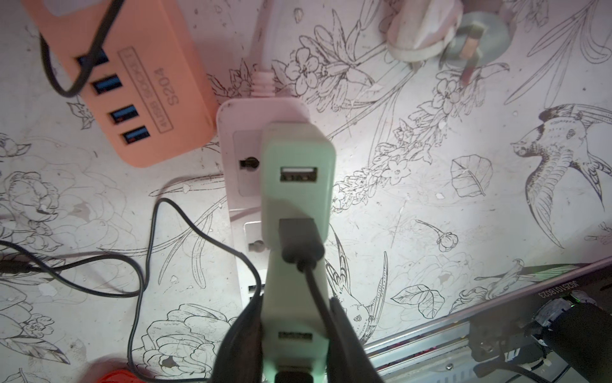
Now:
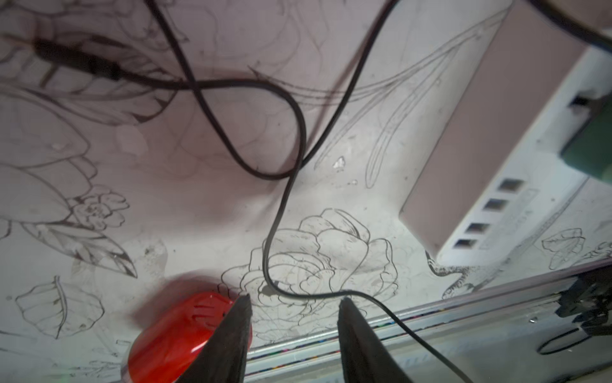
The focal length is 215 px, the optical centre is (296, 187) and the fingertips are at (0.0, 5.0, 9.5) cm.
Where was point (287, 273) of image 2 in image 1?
[176, 349]
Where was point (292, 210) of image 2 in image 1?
[157, 309]
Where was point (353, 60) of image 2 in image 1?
[150, 233]
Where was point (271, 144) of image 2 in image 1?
[126, 277]
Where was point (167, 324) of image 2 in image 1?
out of view
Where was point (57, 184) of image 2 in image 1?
[13, 317]
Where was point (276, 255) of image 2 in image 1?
[160, 338]
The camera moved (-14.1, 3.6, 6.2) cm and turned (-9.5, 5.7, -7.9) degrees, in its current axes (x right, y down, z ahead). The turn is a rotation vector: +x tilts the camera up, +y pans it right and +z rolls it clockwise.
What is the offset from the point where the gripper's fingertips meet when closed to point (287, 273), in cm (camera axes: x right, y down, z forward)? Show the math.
Same point in image 1: (176, 349)
Lens distortion: small
Corrected for the turn = (176, 349) rotated by (9.5, -5.7, 7.9) degrees = (141, 289)
Disparity in x = 141 - 287 = -146 px
Pixels from centre = 141 - 296 = -155 px
Depth = (focal length * move right - pixels from centre * move ahead) / disparity = (215 * (-14.1) - (-155) * 6.2) / (-146) = (-3031.5 - (-961)) / (-146) = -2070.5 / (-146) = 14.2 cm
Right of the camera: about -0.5 cm
Down from the camera: about 5.3 cm
Offset = (right, down, depth) - fingertips = (-0.5, 5.3, 14.2) - (0.0, 5.0, 9.5) = (-0.5, 0.3, 4.7) cm
Would closing now pinch that exact spot? no
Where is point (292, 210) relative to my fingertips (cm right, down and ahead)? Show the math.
Same point in image 1: (157, 309)
Lens distortion: small
Corrected for the turn = (157, 309) rotated by (9.5, -5.7, 7.9) degrees = (123, 252)
Disparity in x = 123 - 292 = -169 px
Pixels from centre = 123 - 296 = -173 px
Depth = (focal length * move right - pixels from centre * move ahead) / disparity = (215 * (-14.1) - (-173) * 6.2) / (-169) = (-3031.5 - (-1072.6)) / (-169) = -1958.9 / (-169) = 11.6 cm
Right of the camera = (x - centre x) * depth / focal length = (292 - 296) * 11.6 / 215 = -0.2 cm
Down from the camera = (y - centre y) * depth / focal length = (210 - 187) * 11.6 / 215 = 1.2 cm
Offset = (right, down, depth) - fingertips = (-0.2, 1.2, 11.6) - (0.0, 5.0, 9.5) = (-0.2, -3.8, 2.1) cm
Would closing now pinch that exact spot? no
